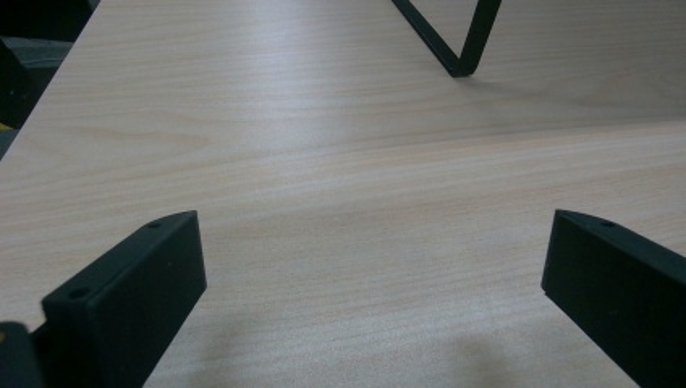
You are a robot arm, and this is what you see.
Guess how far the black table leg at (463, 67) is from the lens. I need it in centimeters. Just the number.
22.1
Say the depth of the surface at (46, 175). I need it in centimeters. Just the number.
15.3
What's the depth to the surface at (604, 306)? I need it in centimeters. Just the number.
7.3
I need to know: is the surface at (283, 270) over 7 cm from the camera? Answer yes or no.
Yes
